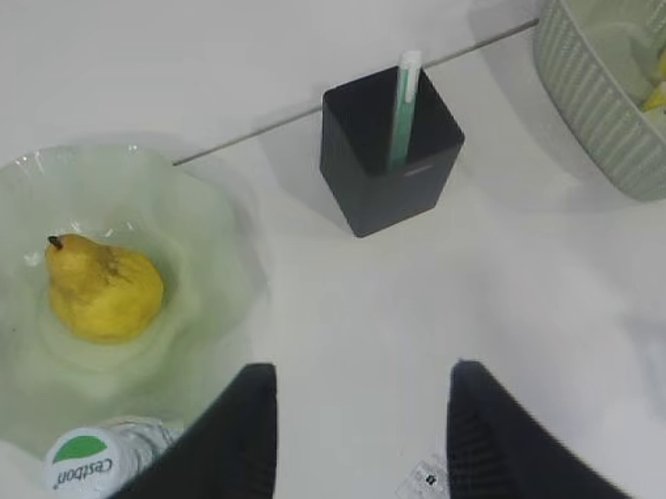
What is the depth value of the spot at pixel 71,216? 19 inches.
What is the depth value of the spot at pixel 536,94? 22 inches.
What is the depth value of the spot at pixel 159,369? 18 inches.
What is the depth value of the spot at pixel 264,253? 20 inches.
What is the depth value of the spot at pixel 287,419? 18 inches.
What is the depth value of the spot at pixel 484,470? 4 inches.
